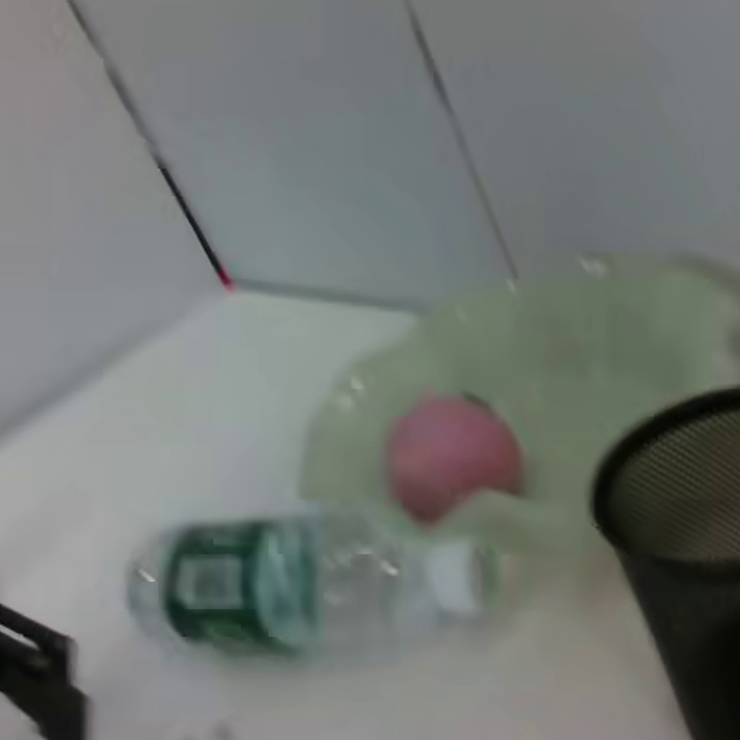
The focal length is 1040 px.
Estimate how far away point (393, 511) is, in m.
0.476
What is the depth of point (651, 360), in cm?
53.7
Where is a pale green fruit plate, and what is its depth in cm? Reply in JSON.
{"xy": [582, 353], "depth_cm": 57.0}
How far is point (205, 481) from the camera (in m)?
0.663
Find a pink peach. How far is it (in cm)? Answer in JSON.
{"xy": [456, 451], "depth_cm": 47.9}
